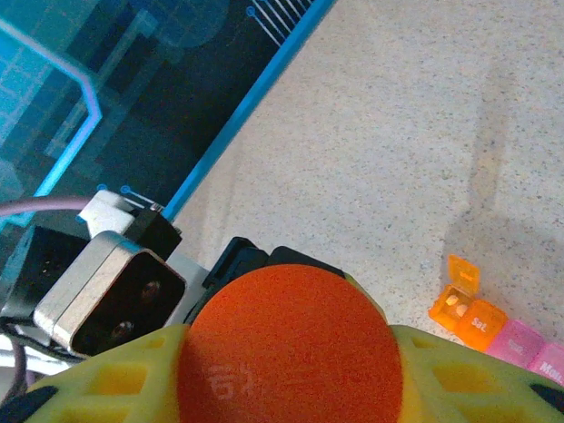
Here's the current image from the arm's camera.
Compute the depth of the containers at (498, 325) in camera coordinates. Give it in millimetres. -> Roughly 292 millimetres.
What is the distance between the camera and the surface at (282, 35) in millimetres? -> Roughly 753 millimetres.
How distant is the surface at (49, 15) from the containers at (498, 325) in millimetres? -> Roughly 704 millimetres.
Would you say the surface at (522, 40) sits under 310 millimetres away from the camera? Return a boolean. -> False
The surface at (282, 35) is how far from the surface at (252, 397) in millimetres? -> Roughly 795 millimetres.
Is the surface at (145, 256) more distant from the camera than 100 millimetres? Return a boolean. -> True
Which is more close to camera, the surface at (280, 209) or the surface at (521, 76)? -> The surface at (521, 76).
how far away is the surface at (252, 397) from the camera in this shot
Give it in millimetres. -> Roughly 72 millimetres.
